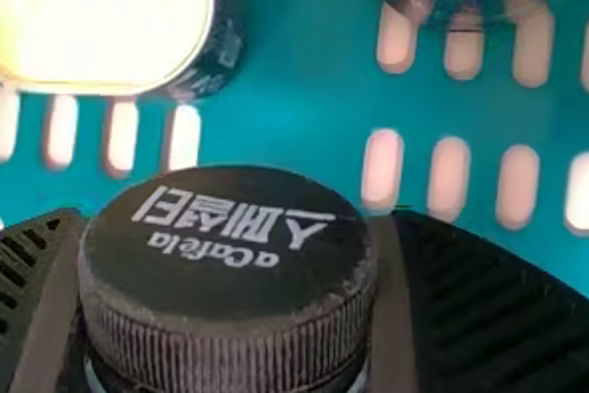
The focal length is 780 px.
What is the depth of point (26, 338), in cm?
9.3
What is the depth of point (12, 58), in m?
0.17
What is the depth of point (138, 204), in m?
0.11
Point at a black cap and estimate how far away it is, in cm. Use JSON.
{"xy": [226, 276], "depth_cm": 9.8}
